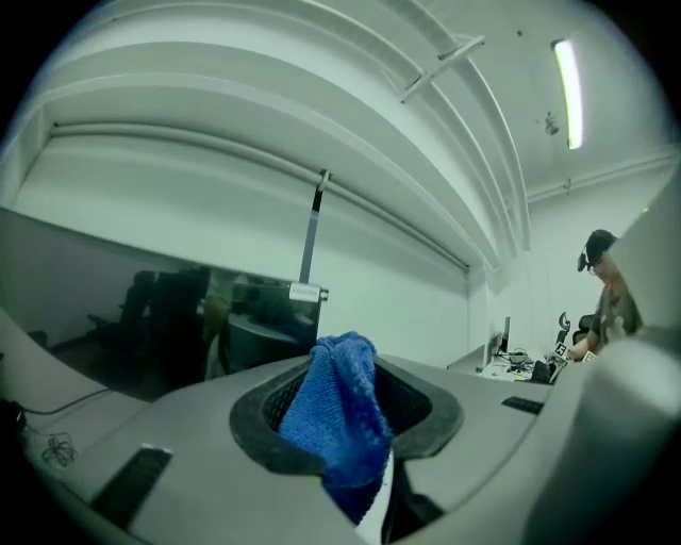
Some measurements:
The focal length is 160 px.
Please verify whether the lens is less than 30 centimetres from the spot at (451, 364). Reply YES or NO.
NO
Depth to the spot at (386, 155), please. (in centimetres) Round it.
73
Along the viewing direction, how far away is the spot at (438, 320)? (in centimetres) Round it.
105
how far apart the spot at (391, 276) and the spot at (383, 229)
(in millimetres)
267
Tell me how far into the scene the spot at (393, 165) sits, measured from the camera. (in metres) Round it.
0.67
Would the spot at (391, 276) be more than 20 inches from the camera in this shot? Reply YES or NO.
YES
